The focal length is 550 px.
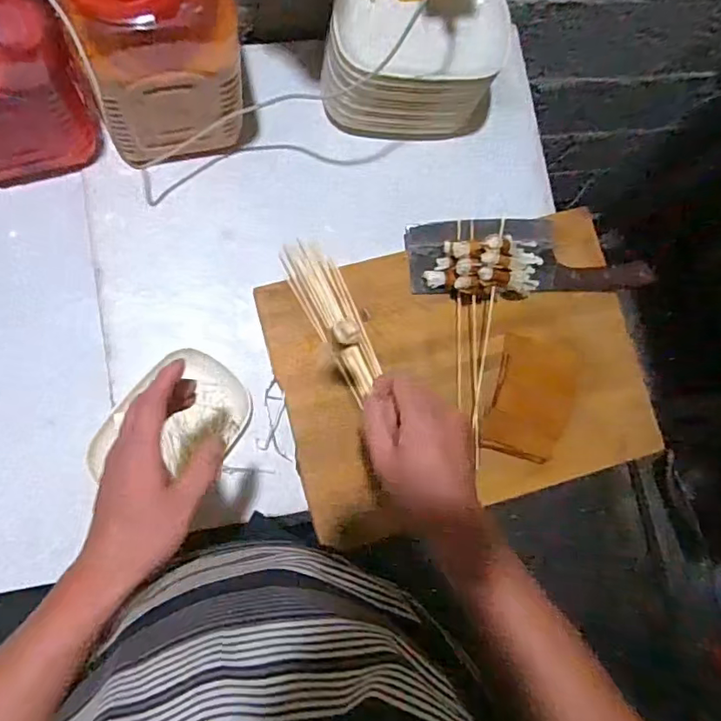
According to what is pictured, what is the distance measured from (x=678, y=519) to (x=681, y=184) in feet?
3.06

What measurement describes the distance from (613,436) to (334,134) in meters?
0.52

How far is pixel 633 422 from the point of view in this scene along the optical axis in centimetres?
73.2

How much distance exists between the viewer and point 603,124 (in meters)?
1.11

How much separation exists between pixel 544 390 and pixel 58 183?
641 millimetres

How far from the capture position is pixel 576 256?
0.75 meters

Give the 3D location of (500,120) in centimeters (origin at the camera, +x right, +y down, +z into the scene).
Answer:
(18.0, -31.7, 75.9)

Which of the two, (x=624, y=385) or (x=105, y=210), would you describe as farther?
(x=624, y=385)

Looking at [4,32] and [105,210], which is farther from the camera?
[105,210]

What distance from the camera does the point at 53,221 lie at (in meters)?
0.63

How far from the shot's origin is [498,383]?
0.69 meters

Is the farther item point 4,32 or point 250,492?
point 250,492

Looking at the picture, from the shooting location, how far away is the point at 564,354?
719mm

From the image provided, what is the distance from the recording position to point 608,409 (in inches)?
28.57

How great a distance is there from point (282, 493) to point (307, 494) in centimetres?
3.2

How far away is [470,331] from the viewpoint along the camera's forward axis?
67.9 cm

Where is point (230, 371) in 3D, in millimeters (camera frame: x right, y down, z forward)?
(-157, 14, 642)

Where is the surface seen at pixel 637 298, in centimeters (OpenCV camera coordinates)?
(56.9, -12.7, 121.8)

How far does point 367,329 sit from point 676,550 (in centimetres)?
136.8

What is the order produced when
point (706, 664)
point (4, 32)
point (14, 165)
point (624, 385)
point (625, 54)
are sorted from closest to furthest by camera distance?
point (4, 32)
point (14, 165)
point (624, 385)
point (625, 54)
point (706, 664)

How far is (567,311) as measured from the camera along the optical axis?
73.3 centimetres

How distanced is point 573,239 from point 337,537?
1.575 feet

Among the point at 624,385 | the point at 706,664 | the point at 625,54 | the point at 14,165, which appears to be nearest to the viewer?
the point at 14,165
